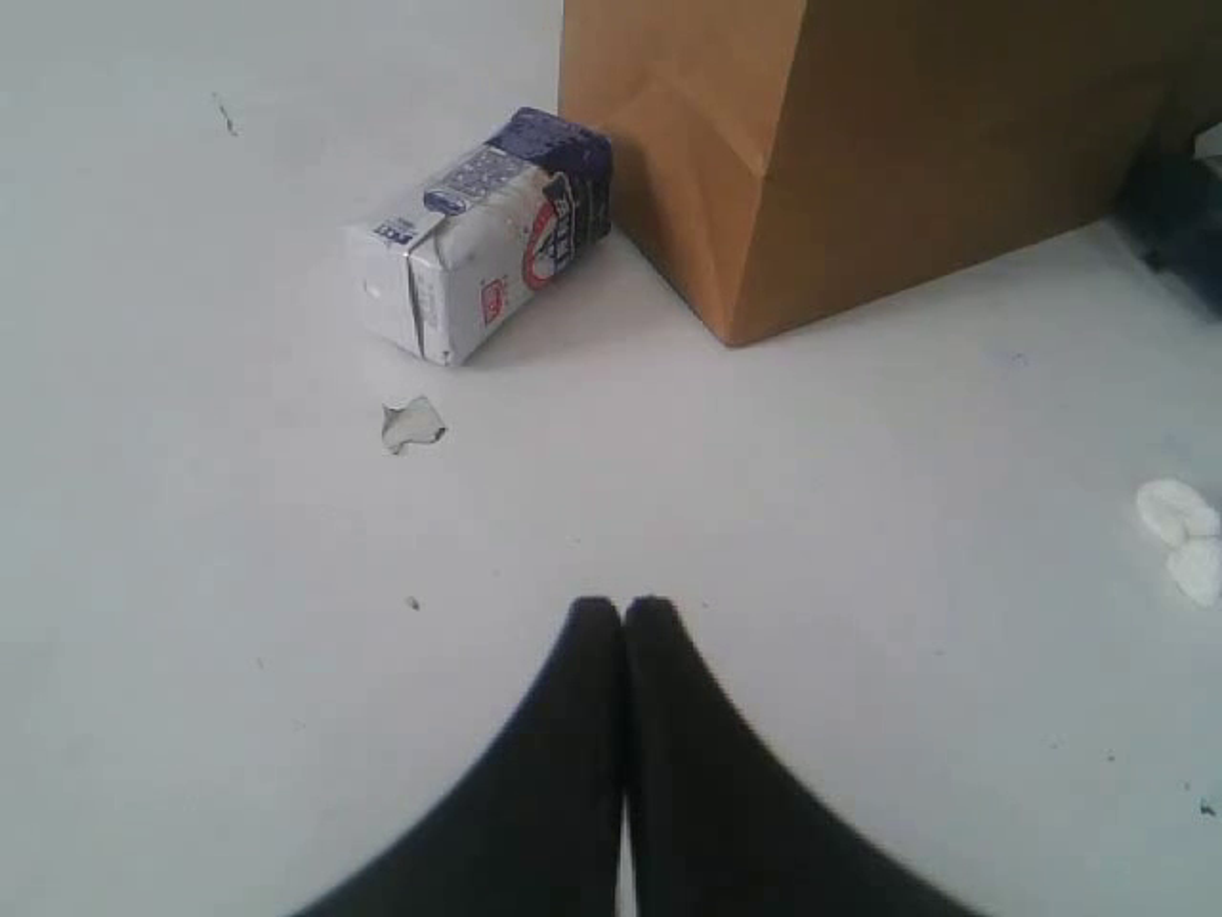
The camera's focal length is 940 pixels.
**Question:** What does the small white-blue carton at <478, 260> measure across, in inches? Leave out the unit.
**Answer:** 2

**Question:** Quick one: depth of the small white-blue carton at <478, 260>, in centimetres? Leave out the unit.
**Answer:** 31

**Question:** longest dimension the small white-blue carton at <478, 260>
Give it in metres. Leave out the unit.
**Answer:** 0.11

